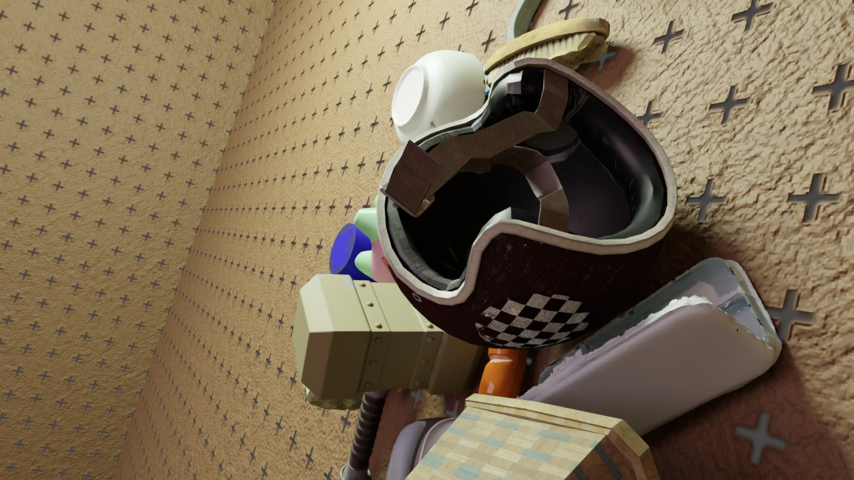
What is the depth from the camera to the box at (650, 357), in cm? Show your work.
Opposite edges: (524, 399), (733, 260)
Real span across the view ≈ 19.1 cm
Apparent span = √((733 - 524)² + (399 - 260)²) = 251 px
Focal length ≈ 610 px
Distance = focal length × real span / apparent span = 610 × 19.1 / 251 = 46.4 cm
